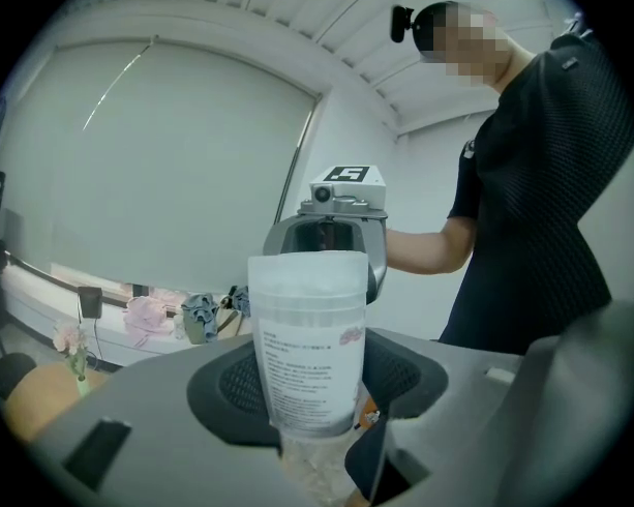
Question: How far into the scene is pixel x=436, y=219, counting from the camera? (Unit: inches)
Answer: ~47.5 in.

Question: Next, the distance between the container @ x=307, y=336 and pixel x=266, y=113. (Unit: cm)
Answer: ~158.9 cm.

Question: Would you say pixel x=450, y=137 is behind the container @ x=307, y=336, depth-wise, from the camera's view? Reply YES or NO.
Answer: YES.

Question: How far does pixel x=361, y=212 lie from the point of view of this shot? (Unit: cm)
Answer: ~16.8 cm.

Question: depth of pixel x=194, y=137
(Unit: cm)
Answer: ~79.1 cm.

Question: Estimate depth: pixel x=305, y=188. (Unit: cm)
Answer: ~105.4 cm.

